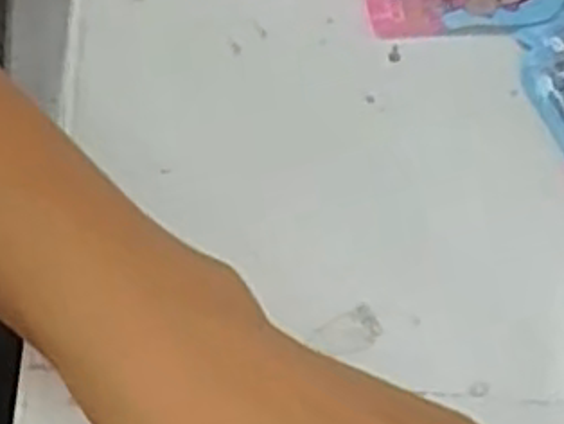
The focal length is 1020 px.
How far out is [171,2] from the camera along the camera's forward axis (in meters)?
0.393

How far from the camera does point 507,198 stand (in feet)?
1.233

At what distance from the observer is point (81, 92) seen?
0.371 metres

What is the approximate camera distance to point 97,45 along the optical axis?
37.9cm

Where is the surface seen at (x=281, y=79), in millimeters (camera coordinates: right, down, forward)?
(-1, -49, 387)

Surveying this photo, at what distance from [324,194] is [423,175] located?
0.037 meters

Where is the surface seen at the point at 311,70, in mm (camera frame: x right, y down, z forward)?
(11, -52, 389)

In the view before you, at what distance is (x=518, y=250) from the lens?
0.367 meters

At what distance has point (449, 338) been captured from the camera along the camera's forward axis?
34.9cm

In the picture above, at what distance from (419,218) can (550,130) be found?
0.063 m

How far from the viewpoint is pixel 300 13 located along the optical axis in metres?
0.399

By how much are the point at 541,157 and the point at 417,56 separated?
6.0cm

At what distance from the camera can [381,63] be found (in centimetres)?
39.5

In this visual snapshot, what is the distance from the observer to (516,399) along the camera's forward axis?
0.343 meters

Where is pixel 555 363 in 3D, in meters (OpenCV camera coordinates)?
(0.094, 0.052, 0.350)

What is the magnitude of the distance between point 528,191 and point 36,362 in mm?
185

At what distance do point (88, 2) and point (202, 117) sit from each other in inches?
2.46

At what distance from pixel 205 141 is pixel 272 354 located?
158 millimetres
